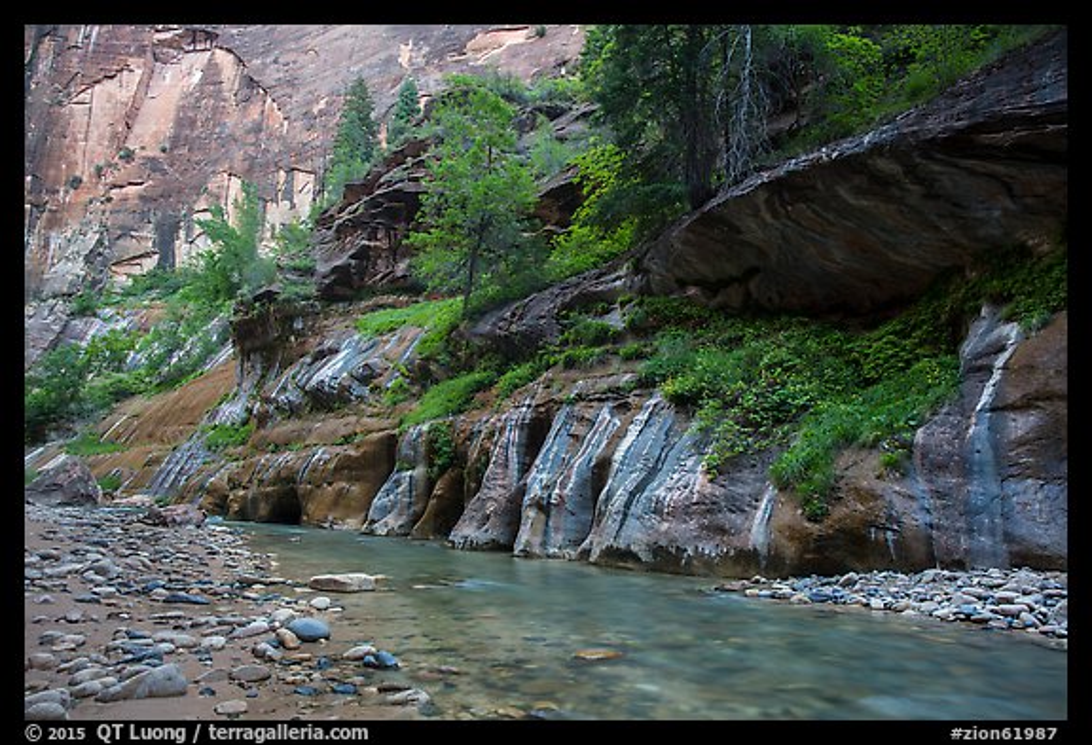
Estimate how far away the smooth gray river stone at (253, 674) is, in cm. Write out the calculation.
Edge pixels: (229, 674), (272, 672)
Real span ≈ 23.3 cm
Apparent span = √((272 - 229)² + (674 - 672)²) = 43 px
Focal length ≈ 660 px
Distance = focal length · real span / apparent span = 660 · 23.3 / 43 = 357.6 cm
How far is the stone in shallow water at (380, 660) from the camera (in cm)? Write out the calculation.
Edge pixels: (362, 660), (399, 663)
Real span ≈ 22.7 cm
Apparent span = √((399 - 362)² + (663 - 660)²) = 37 px
Distance = focal length · real span / apparent span = 660 · 22.7 / 37 = 404.9 cm
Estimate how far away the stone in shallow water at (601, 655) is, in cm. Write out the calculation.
Edge pixels: (574, 655), (622, 655)
Real span ≈ 32.1 cm
Apparent span = 622 - 574 = 48 px
Distance = focal length · real span / apparent span = 660 · 32.1 / 48 = 441.4 cm
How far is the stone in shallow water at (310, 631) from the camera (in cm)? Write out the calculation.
Edge pixels: (285, 627), (329, 627)
Real span ≈ 30.7 cm
Apparent span = 329 - 285 = 44 px
Distance = focal length · real span / apparent span = 660 · 30.7 / 44 = 460.5 cm
